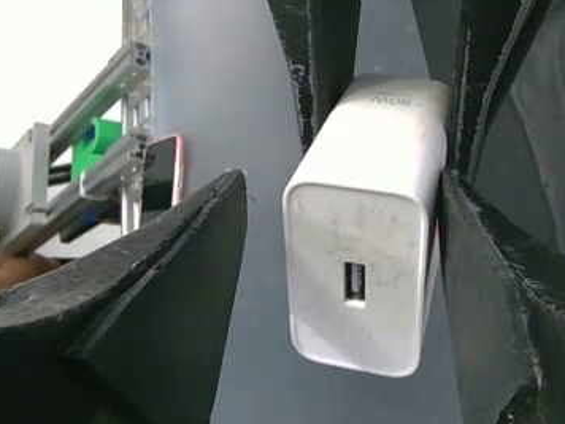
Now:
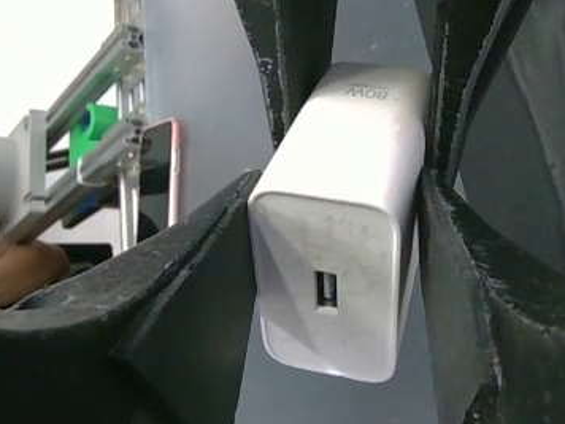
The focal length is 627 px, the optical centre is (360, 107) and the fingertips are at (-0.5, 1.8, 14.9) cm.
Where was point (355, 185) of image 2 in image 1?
[386, 177]
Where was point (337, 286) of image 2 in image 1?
[365, 277]
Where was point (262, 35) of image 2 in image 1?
[295, 43]
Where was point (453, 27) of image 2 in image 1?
[475, 34]
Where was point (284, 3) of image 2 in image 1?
[317, 14]
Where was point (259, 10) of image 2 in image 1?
[293, 19]
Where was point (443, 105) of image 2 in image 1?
[464, 108]
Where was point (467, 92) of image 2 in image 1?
[487, 96]
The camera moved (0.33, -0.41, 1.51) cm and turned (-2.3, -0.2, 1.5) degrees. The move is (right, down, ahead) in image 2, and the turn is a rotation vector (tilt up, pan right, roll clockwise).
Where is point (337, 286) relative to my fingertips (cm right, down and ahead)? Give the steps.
Same point in image 1: (365, 277)
Lens distortion: small
Without the rotation = (365, 277) rotated by (2.3, 0.2, -1.5) degrees = (371, 250)
Disparity in y = 250 - 286 = -36 px
Pixels from centre = 250 - 107 = 143 px
Depth = (focal length * move down - pixels from centre * move ahead) / disparity = (627 * (-0.41) - 143 * 1.51) / (-36) = (-257.07 - 215.93) / (-36) = -473 / (-36) = 13.1 cm
Right of the camera = (x - centre x) * depth / focal length = (337 - 360) * 13.1 / 627 = -0.5 cm
Down from the camera = (y - centre y) * depth / focal length = (286 - 107) * 13.1 / 627 = 3.7 cm
Offset = (right, down, depth) - fingertips = (-0.5, 3.7, 13.1) - (-0.5, 1.8, 14.9) = (0.0, 1.9, -1.8) cm
Is that point where the fingertips would close? maybe
